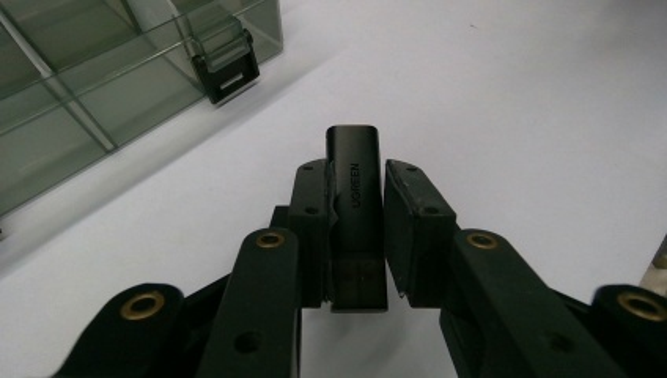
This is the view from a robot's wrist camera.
which of the small black adapter at 354,148 and the point at 600,177 does the camera see from farther away
Answer:
point at 600,177
The small black adapter at 354,148 from the point at 554,81, distance? I need it in m. No need to be exact. Digits only.
Answer:
0.13
Farther one, the point at 390,226 or the point at 554,81?
Answer:
point at 554,81
Which object lies further away from the lens, the point at 101,95 or the point at 619,65?
Answer:
point at 619,65
0.04 m: is the point at 350,164 farther than that from the camera? (Y/N)
Answer:
Y
